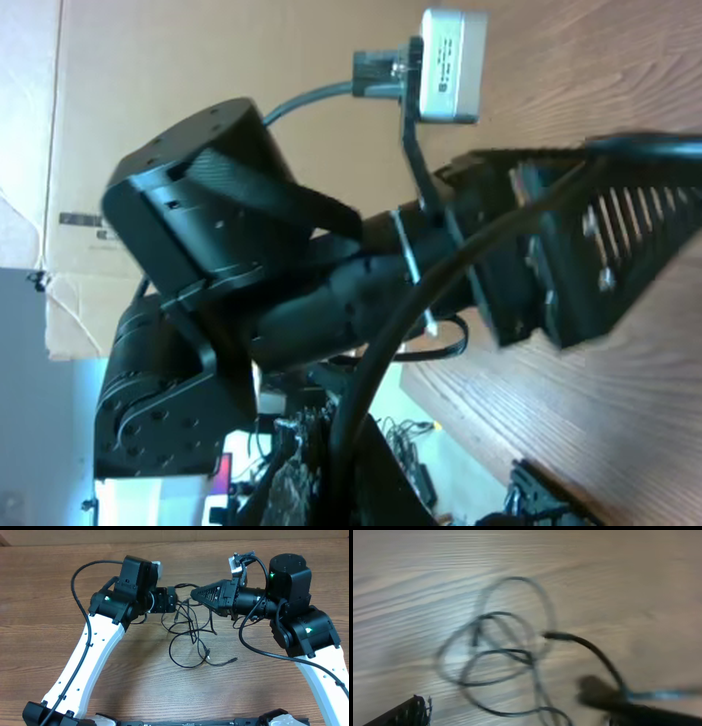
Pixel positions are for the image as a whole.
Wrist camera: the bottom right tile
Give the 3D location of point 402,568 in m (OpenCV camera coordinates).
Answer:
(-0.169, -0.081, 0.302)

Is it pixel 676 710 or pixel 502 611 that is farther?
pixel 676 710

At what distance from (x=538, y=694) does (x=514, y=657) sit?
0.071 meters

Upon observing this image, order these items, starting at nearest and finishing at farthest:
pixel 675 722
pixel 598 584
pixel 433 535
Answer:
pixel 675 722 → pixel 433 535 → pixel 598 584

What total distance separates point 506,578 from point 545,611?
3.33 inches

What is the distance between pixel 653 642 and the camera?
469mm

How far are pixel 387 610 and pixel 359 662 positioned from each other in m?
0.072

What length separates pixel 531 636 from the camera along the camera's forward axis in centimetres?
36.3

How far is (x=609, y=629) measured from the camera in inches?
16.81

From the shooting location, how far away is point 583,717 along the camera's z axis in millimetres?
383

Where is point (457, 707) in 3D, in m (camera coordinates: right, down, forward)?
(-0.097, 0.110, 0.308)

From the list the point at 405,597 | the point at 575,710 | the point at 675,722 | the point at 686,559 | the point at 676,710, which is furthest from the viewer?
the point at 686,559

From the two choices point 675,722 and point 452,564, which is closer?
point 675,722

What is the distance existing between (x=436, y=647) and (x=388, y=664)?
61mm

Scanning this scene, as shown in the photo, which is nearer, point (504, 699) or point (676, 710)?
point (504, 699)

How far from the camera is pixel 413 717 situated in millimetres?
83

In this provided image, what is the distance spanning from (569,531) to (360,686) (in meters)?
0.405

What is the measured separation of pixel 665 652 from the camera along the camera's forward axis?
478 millimetres

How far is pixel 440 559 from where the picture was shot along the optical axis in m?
0.323

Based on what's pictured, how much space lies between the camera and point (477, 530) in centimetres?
35.0

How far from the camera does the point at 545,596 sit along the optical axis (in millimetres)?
383

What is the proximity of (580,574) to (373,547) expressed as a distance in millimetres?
324

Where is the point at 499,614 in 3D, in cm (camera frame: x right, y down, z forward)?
(-4.4, -2.0, 34.7)
